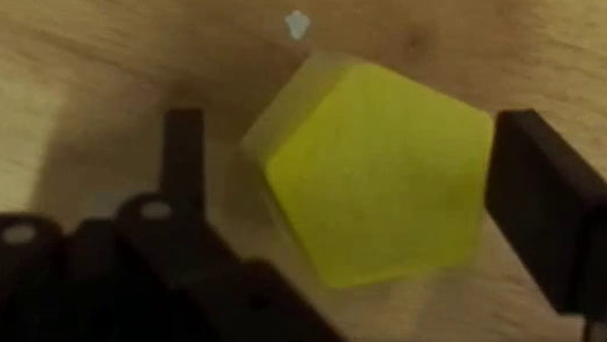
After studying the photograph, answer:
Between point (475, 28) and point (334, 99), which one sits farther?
point (475, 28)

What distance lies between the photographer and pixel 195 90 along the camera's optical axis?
0.639 ft

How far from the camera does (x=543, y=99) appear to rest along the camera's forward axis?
0.685 feet

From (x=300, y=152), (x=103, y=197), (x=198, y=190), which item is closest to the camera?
(x=198, y=190)

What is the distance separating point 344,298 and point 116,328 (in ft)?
0.32

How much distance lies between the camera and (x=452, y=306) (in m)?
0.21

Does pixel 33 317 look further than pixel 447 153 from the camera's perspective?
No

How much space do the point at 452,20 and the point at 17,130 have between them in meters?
0.10

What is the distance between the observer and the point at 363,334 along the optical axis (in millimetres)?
209

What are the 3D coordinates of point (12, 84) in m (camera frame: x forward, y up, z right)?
(0.189, 0.020, -0.067)

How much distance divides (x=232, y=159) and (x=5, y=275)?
99 millimetres

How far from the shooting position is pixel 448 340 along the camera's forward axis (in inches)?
8.37

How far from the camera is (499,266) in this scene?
0.21 metres

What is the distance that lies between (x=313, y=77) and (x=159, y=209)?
72 millimetres

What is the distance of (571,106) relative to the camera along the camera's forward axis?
0.21 m

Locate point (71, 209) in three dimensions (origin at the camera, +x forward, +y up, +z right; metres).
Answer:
(0.194, -0.009, -0.054)

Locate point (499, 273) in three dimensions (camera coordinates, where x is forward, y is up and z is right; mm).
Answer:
(212, -24, 46)

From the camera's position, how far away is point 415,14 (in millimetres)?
201

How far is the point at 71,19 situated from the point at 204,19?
0.101 feet

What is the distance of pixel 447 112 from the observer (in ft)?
0.58

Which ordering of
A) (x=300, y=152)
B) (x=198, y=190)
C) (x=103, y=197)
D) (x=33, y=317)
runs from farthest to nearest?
(x=103, y=197) > (x=300, y=152) > (x=198, y=190) > (x=33, y=317)

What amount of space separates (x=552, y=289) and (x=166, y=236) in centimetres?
6.9

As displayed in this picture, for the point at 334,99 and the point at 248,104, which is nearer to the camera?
the point at 334,99
